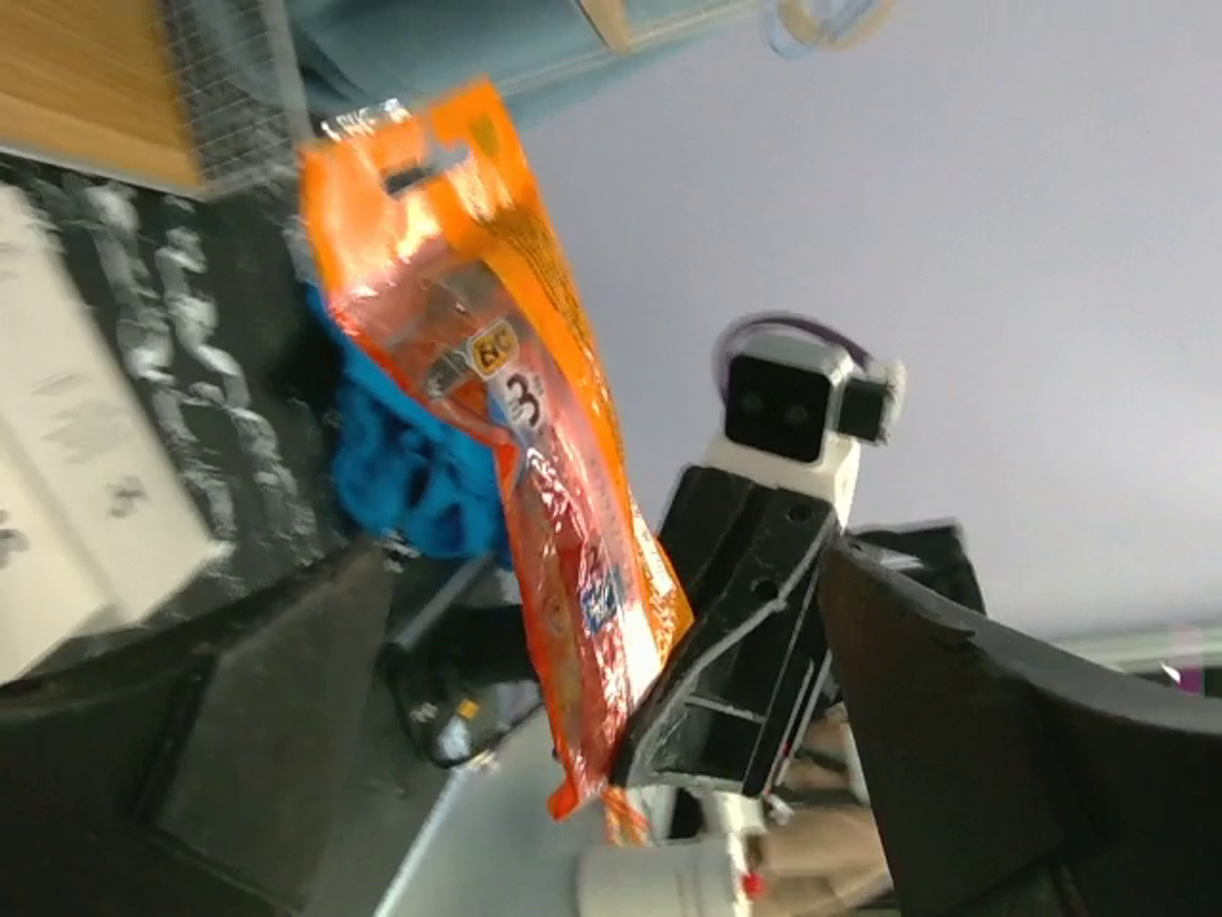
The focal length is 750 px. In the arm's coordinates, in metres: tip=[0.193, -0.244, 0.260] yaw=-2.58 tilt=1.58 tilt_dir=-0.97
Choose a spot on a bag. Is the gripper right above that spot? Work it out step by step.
Bag: pixel (516, 440)
Where the gripper would land: left of the picture
Gap right in the picture ≈ -0.021 m, after correcting for the viewing angle (in raw pixels, the point is right of the landing spot)
Gap up in the picture ≈ 0.019 m
Picture right, in the arm's axes = (cos(yaw), sin(yaw)) = (cos(-2.58), sin(-2.58)) = (-0.846, -0.533)
Picture up, in the arm's axes = (-sin(yaw), cos(yaw)) = (0.533, -0.846)
Move = gap right * picture right + gap up * picture up = -0.021 * (-0.846, -0.533) + 0.019 * (0.533, -0.846) = (0.028, -0.005) m
Target = tip + move = (0.193, -0.244) + (0.028, -0.005) = (0.221, -0.249) m
Distance to move = sqrt(0.028^2 + (-0.005)^2) = 0.028 m
Lined up (within 0.02 m)? 0.028 >= 0.02, so no
